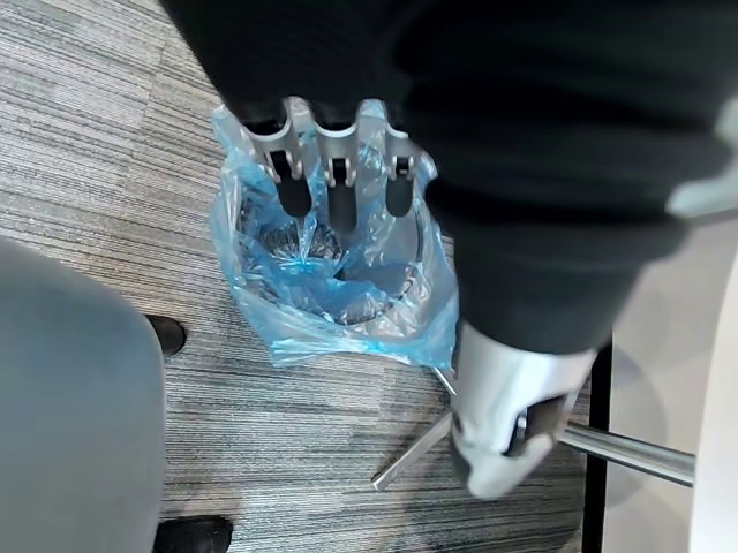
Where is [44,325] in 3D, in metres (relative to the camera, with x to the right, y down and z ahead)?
(-0.132, 0.016, 0.134)

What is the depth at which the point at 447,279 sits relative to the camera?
1.268 feet

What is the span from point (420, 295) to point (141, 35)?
58.8 centimetres

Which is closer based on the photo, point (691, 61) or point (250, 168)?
point (691, 61)

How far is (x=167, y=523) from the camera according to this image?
1.606 feet

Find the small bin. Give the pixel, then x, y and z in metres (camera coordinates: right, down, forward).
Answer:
[399, 259], at (0.023, -0.033, 0.446)

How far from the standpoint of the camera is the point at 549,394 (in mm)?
62

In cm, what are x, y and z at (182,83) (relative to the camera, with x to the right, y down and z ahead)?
(-31.6, -32.1, 55.1)

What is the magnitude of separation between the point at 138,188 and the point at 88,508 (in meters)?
0.51

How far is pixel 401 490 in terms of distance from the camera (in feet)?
2.15

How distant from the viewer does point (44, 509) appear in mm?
112

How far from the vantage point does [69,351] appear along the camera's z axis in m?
0.14

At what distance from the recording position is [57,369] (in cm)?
13.1

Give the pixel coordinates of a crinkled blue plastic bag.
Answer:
(345, 325)

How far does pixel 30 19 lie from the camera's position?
1.531 feet

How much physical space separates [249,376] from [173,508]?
0.20 m

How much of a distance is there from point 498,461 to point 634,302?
1.01 meters

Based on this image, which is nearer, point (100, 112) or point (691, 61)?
point (691, 61)

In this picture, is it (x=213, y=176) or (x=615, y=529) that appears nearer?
(x=213, y=176)
